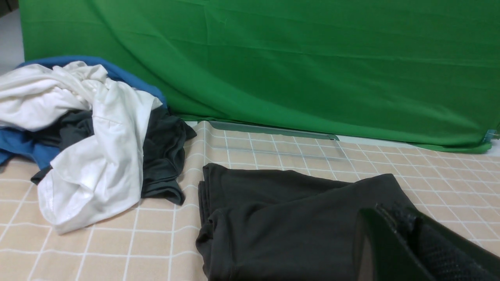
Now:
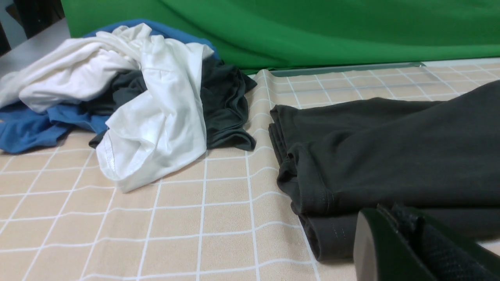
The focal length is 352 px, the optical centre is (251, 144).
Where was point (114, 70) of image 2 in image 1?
[65, 108]
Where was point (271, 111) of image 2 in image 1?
[203, 167]
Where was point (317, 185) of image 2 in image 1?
[225, 257]
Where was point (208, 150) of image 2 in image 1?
[142, 198]
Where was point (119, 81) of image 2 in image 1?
[68, 119]
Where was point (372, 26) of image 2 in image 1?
[302, 100]
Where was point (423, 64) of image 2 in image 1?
[337, 138]
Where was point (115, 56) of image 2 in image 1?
[68, 96]
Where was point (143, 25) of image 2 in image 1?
[99, 66]
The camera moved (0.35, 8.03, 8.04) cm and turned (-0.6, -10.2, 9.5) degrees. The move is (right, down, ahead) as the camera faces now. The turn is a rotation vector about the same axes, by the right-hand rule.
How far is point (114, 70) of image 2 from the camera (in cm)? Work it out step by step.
Match in image 1: (65, 108)
Lens distortion: small
Without the rotation = (65, 108) rotated by (0.6, 10.2, -9.5) degrees = (135, 131)
Shift in y = 131 - 70 = 61 px
Pixels from centre = 131 - 144 = -13 px
Depth = (focal length * move down - pixels from centre * move ahead) / shift = (352 * 8.03 - (-13) * 8.04) / 61 = (2826.56 - (-104.52)) / 61 = 2931.08 / 61 = 48.1 cm
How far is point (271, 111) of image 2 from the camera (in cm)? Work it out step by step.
Match in image 1: (203, 167)
Lens distortion: small
Without the rotation = (203, 167) rotated by (0.6, 10.2, -9.5) degrees = (270, 166)
Shift in y = 166 - 111 = 55 px
Pixels from centre = 166 - 144 = 22 px
Depth = (focal length * move down - pixels from centre * move ahead) / shift = (352 * 8.03 - 22 * 8.04) / 55 = (2826.56 - 176.88) / 55 = 2649.68 / 55 = 48.2 cm
